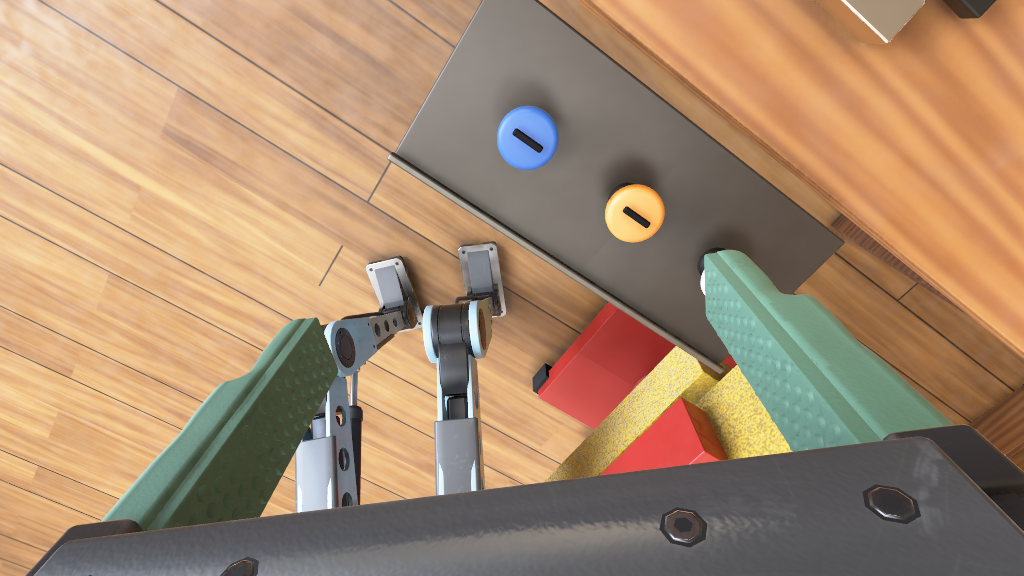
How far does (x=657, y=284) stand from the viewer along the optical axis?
16.53 inches

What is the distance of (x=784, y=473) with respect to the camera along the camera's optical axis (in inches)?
2.31

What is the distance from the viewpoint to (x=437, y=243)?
1.248 m

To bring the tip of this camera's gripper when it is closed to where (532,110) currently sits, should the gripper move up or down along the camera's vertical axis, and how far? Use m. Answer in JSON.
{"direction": "up", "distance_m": 0.119}

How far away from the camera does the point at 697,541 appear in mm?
53

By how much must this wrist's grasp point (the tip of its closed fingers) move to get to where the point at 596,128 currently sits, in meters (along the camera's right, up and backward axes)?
(0.060, 0.120, -0.215)

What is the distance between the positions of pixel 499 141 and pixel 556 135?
37 mm

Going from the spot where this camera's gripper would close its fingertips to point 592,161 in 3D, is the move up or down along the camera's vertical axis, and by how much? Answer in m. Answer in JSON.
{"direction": "up", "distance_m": 0.099}

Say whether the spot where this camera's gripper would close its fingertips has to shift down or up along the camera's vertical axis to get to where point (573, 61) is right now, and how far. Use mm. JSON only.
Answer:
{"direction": "up", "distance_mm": 159}

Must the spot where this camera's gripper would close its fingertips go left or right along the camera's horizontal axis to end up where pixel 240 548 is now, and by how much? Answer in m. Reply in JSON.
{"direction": "left", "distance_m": 0.032}

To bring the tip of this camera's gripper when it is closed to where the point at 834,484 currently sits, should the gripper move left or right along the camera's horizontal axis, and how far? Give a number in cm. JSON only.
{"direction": "right", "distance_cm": 3.5}

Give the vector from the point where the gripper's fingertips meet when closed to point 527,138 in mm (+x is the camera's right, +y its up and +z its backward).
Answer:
(10, 103, -180)

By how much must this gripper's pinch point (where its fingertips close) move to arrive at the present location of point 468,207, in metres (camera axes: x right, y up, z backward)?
(-0.031, 0.067, -0.233)

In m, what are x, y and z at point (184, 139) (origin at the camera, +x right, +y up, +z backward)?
(-0.718, 0.325, -1.149)

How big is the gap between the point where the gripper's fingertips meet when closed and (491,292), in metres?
1.074

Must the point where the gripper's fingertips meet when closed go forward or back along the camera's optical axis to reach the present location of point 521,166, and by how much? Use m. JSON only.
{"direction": "forward", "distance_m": 0.191}

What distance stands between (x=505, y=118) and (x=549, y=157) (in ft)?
0.123

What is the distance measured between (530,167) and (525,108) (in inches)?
1.45

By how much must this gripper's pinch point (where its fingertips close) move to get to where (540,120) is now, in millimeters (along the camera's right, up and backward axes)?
(19, 114, -178)

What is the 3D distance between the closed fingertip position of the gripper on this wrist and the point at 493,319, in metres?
1.187
